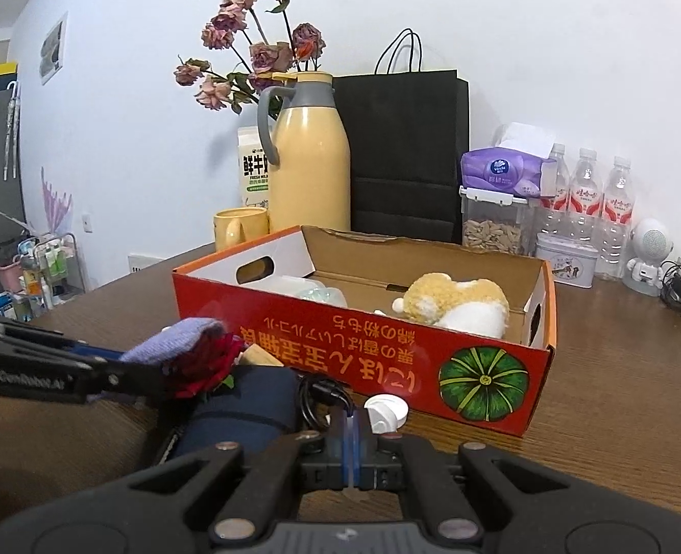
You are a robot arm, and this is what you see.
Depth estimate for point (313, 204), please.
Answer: 59.2 cm.
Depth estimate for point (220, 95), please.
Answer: 65.4 cm.
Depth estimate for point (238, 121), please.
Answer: 92.3 cm.
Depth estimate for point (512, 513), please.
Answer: 5.2 cm.
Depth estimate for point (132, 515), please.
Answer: 4.9 cm.
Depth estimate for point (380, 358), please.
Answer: 25.5 cm.
